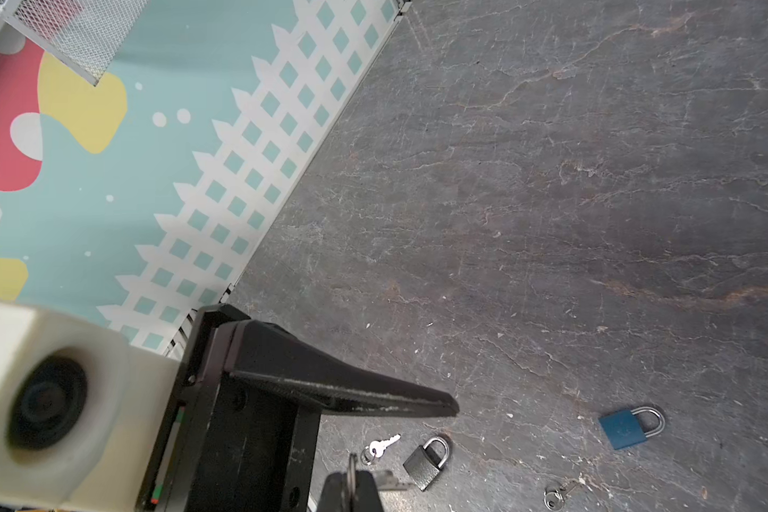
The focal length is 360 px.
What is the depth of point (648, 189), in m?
0.346
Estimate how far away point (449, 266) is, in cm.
43.8
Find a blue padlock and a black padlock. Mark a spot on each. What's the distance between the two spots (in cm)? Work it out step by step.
Blue padlock: at (623, 429), depth ≈ 29.1 cm
Black padlock: at (421, 469), depth ≈ 36.6 cm
Difference across the image ≈ 16.4 cm
Depth difference = 36.6 - 29.1 = 7.5 cm
Total distance = sqrt(difference across the image^2 + depth difference^2) = sqrt(16.4^2 + 7.5^2) = 18.0 cm
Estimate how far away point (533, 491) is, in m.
0.319
